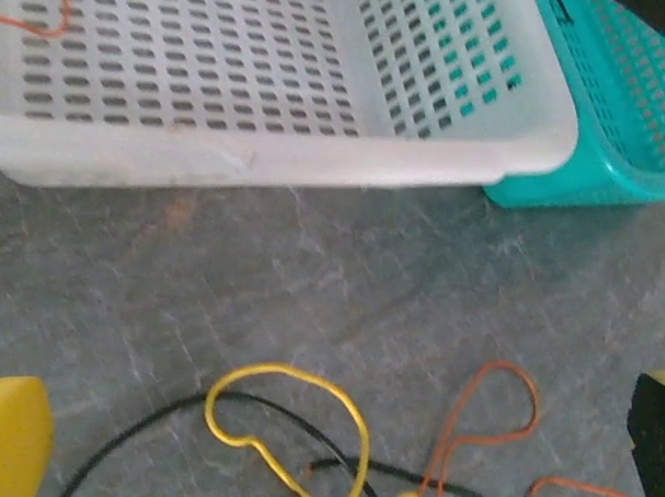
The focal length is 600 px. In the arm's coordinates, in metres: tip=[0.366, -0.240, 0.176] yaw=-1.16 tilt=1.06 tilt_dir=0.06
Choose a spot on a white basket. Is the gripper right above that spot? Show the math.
White basket: at (364, 44)
Where the gripper would land: (112, 467)
Offset right in the picture ≈ 0.103 m
Offset up in the picture ≈ 0.232 m
Picture right, in the arm's axes = (cos(yaw), sin(yaw)) = (cos(-1.16), sin(-1.16)) = (0.399, -0.917)
Picture up, in the arm's axes = (-sin(yaw), cos(yaw)) = (0.917, 0.399)
Move = offset right · picture right + offset up · picture up = 0.103 · (0.399, -0.917) + 0.232 · (0.917, 0.399) = (0.254, -0.002) m
Target = tip + move = (0.366, -0.240) + (0.254, -0.002) = (0.620, -0.242) m
Length of the move = √(0.254² + (-0.002)²) = 0.254 m
Lined up (within 0.02 m)? 0.254 ≥ 0.02, so no
